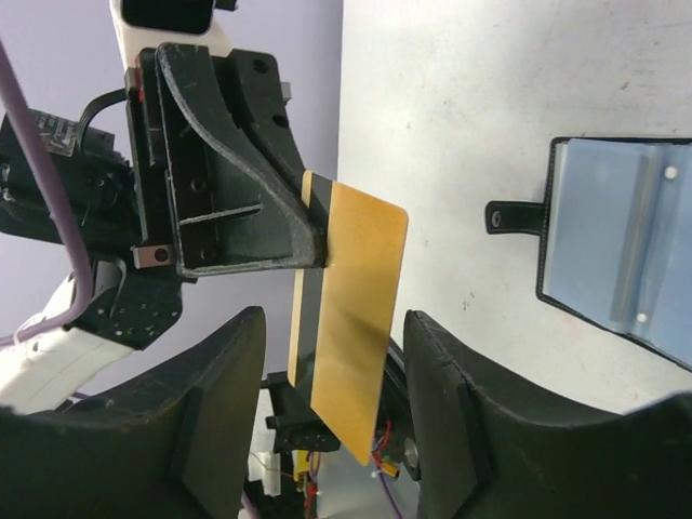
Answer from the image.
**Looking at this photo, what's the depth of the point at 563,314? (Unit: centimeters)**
29.3 centimeters.

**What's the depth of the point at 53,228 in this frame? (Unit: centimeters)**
26.8 centimeters.

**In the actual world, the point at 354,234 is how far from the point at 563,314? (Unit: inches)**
8.1 inches.

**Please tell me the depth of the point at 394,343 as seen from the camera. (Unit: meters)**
0.539 meters.

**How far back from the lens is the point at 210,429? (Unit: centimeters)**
8.3 centimeters.

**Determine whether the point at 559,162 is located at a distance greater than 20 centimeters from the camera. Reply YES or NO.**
YES.

